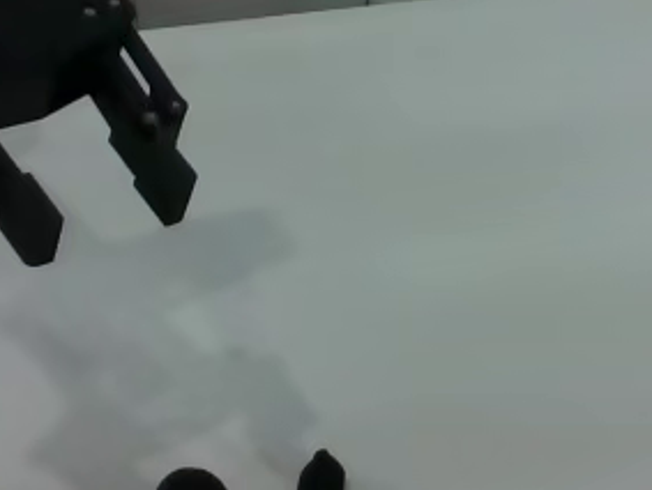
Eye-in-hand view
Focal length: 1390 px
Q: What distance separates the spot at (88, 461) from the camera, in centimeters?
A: Roughly 46.9 cm.
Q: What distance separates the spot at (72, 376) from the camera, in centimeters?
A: Roughly 50.9 cm.
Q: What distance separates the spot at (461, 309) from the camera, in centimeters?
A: Roughly 53.7 cm.
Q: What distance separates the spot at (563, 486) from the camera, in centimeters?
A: Roughly 45.0 cm.
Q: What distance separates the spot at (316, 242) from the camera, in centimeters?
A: Roughly 58.0 cm.
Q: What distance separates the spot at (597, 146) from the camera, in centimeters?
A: Roughly 64.4 cm.
